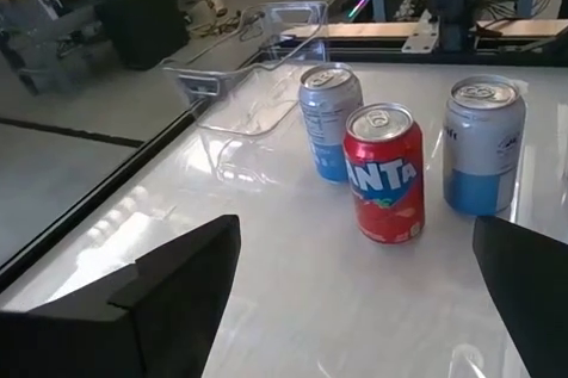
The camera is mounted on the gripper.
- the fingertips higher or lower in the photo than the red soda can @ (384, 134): Lower.
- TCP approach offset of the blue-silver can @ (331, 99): 28cm.
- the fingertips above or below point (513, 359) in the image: Above.
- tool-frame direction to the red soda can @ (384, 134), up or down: Down.
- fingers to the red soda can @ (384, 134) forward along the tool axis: 19cm.
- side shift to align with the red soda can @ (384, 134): 3cm right.
